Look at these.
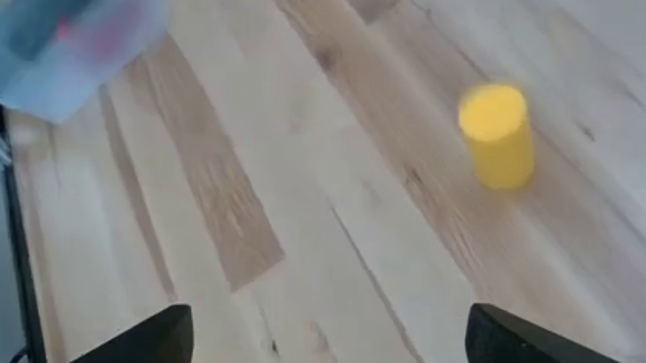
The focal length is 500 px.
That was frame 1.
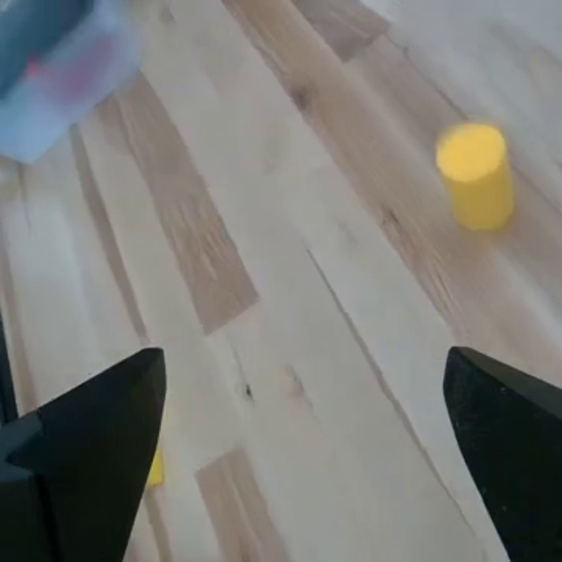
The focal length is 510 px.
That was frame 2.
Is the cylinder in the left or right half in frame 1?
right
